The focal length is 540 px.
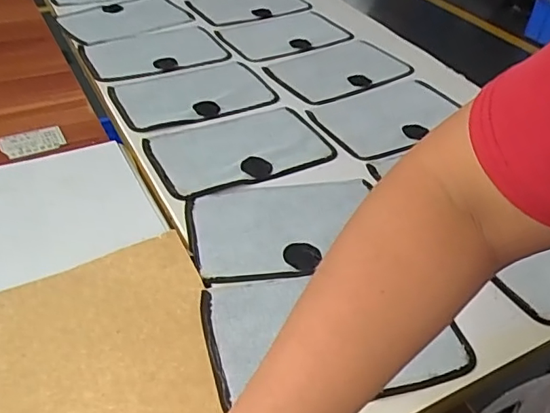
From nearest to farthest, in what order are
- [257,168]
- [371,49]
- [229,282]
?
[229,282] → [257,168] → [371,49]

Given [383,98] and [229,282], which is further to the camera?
[383,98]

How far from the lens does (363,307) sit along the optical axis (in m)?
0.27

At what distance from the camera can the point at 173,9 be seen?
1006 mm

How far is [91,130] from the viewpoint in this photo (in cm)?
69.6

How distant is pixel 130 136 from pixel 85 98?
11.7cm

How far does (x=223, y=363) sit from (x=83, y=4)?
2.636ft

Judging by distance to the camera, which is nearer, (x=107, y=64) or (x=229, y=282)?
(x=229, y=282)

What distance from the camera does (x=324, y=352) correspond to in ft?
0.87

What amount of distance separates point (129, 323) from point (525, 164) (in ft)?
1.21

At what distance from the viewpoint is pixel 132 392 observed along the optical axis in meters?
0.43

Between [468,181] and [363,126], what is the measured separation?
1.622ft

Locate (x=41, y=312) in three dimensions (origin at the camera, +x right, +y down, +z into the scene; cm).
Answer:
(-21.0, 9.5, 48.5)

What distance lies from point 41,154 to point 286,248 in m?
0.33

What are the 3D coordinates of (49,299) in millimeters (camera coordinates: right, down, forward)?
(-207, 85, 497)

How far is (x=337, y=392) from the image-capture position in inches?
10.45

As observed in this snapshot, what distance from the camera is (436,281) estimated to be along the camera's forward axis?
10.65 inches

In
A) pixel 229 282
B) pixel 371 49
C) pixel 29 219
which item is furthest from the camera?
pixel 371 49

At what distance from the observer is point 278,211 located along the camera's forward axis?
0.60 m

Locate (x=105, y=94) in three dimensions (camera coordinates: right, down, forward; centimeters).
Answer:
(-24.3, -16.1, 77.5)

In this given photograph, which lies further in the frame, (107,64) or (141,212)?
(107,64)

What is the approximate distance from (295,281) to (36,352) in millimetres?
237

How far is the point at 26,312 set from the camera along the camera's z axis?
0.48 metres
